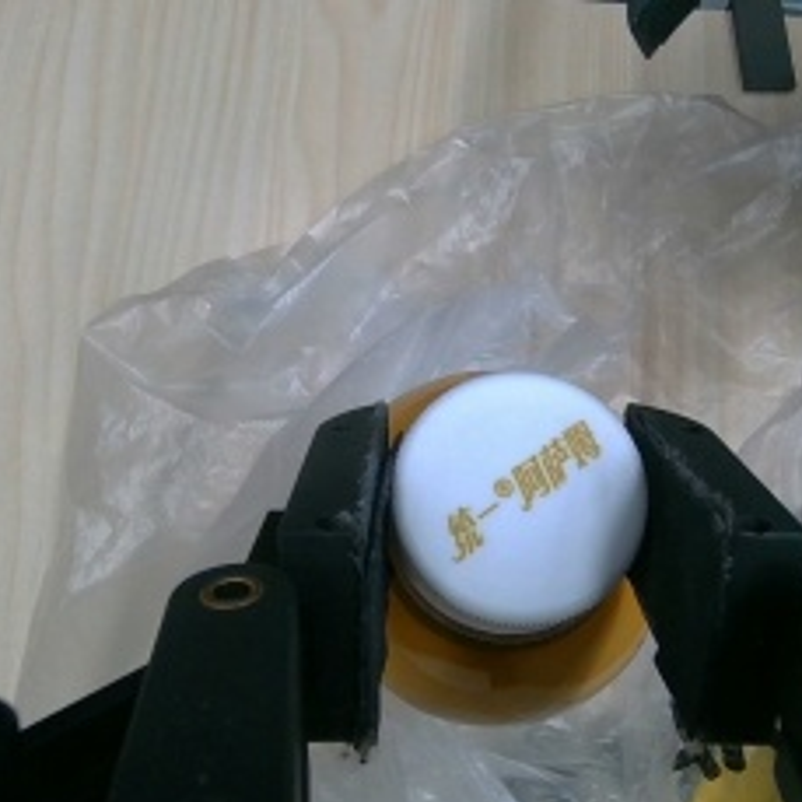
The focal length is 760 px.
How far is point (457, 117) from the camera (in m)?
0.30
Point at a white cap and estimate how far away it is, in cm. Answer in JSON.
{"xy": [516, 565], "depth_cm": 8.3}
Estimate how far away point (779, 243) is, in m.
0.26
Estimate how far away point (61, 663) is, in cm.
23.8
